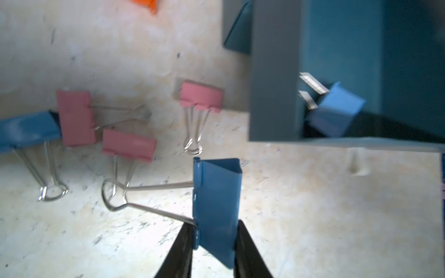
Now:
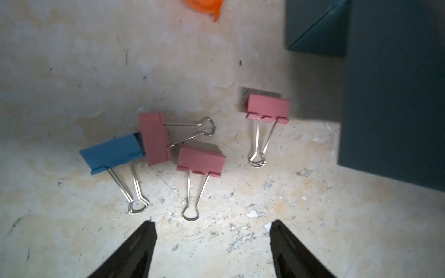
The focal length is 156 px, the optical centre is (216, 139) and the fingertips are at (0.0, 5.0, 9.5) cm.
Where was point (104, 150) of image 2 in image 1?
[10, 127]
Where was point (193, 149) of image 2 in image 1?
[119, 131]
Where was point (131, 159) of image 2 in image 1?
[46, 139]
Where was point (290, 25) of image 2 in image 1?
[224, 26]
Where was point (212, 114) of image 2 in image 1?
[147, 100]
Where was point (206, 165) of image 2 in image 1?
[134, 149]
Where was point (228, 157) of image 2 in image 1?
[163, 143]
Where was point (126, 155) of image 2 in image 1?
[40, 135]
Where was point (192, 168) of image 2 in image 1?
[118, 151]
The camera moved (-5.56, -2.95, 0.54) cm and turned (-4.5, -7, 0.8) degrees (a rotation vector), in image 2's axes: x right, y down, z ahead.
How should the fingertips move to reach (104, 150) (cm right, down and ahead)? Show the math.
Same point in image 1: (10, 127)
Lens distortion: small
Without the rotation = (10, 127) rotated by (4.5, 7, -0.8) degrees = (54, 119)
Disparity in x = 54 - 104 = -50 px
Pixels from centre = 54 - 216 = -162 px
Depth = (focal length * move right - pixels from centre * move ahead) / disparity = (156 * (-5.56) - (-162) * 0.54) / (-50) = (-867.36 - (-87.48)) / (-50) = -779.88 / (-50) = 15.6 cm
Right of the camera = (x - centre x) * depth / focal length = (104 - 216) * 15.6 / 156 = -11.2 cm
Down from the camera = (y - centre y) * depth / focal length = (150 - 139) * 15.6 / 156 = 1.1 cm
From the fingertips = (right, down, depth) - fingertips = (-11.2, 1.1, 15.6) - (0.0, 5.0, 9.5) = (-11.2, -3.9, 6.1) cm
Is that point where the fingertips would close? no
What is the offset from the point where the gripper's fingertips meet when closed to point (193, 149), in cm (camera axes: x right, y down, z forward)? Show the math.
Same point in image 1: (119, 131)
Lens distortion: small
Without the rotation = (119, 131) rotated by (4.5, 7, -0.8) degrees = (143, 121)
Disparity in x = 143 - 193 = -50 px
Pixels from centre = 143 - 216 = -73 px
Depth = (focal length * move right - pixels from centre * move ahead) / disparity = (156 * (-5.56) - (-73) * 0.54) / (-50) = (-867.36 - (-39.42)) / (-50) = -827.94 / (-50) = 16.6 cm
Right of the camera = (x - centre x) * depth / focal length = (193 - 216) * 16.6 / 156 = -2.4 cm
Down from the camera = (y - centre y) * depth / focal length = (149 - 139) * 16.6 / 156 = 1.1 cm
From the fingertips = (right, down, depth) - fingertips = (-2.4, 1.1, 16.6) - (0.0, 5.0, 9.5) = (-2.4, -3.9, 7.1) cm
Is that point where the fingertips would close? no
